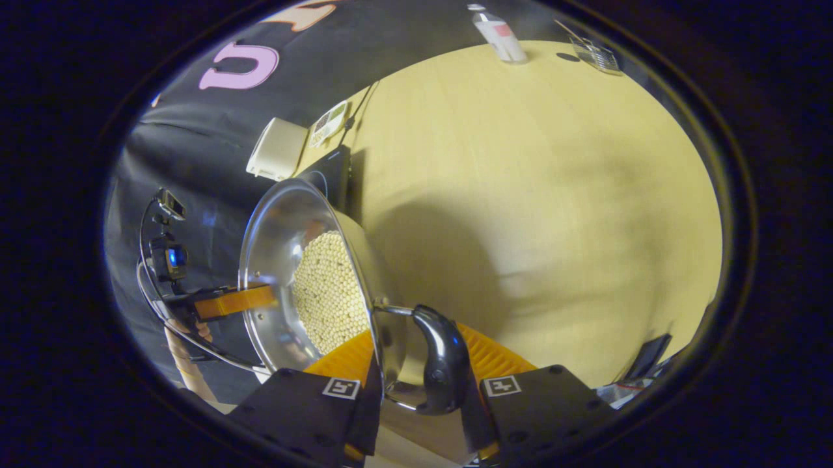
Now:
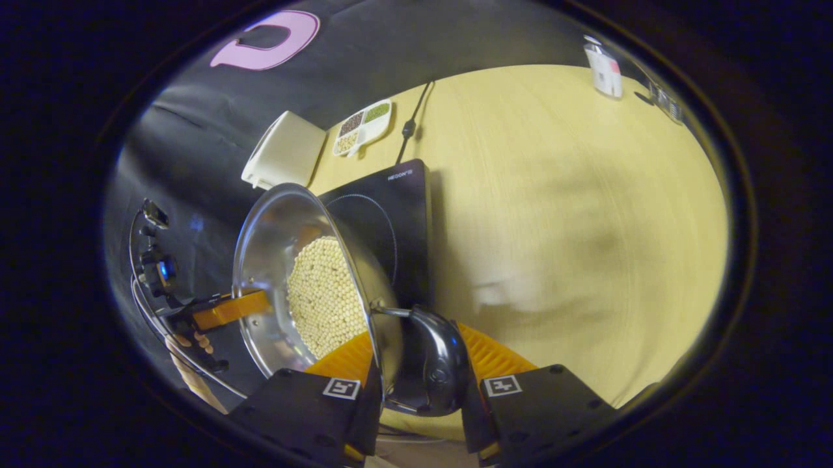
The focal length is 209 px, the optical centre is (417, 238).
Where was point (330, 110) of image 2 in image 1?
[308, 113]
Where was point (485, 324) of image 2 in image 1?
[379, 249]
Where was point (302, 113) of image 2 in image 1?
[287, 117]
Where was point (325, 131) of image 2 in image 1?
[307, 129]
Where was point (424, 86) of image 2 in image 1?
[368, 87]
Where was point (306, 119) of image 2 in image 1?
[291, 121]
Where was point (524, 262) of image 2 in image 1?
[401, 203]
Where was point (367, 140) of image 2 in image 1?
[330, 133]
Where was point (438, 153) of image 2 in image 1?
[367, 139]
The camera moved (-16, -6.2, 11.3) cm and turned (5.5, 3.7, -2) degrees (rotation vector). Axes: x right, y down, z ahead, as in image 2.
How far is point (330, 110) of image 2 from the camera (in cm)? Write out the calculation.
Same point in image 1: (308, 113)
Lens distortion: too large to triangulate
Estimated depth ≈ 43.7 cm
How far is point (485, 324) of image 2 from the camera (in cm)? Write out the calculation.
Same point in image 1: (379, 249)
Lens distortion: too large to triangulate
Estimated depth ≈ 21.1 cm
